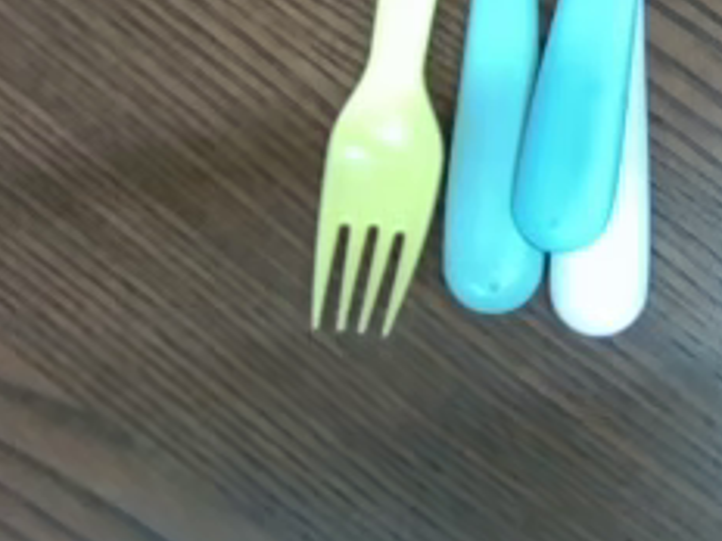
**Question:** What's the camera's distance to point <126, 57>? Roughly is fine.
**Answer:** That's 25 centimetres.

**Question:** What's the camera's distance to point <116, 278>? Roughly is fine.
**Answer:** That's 25 centimetres.

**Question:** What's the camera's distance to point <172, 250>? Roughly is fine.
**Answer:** That's 25 centimetres.

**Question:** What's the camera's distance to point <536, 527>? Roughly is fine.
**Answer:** That's 23 centimetres.

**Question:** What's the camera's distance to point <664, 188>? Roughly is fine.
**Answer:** That's 22 centimetres.

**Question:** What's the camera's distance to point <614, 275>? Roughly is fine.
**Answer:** That's 22 centimetres.

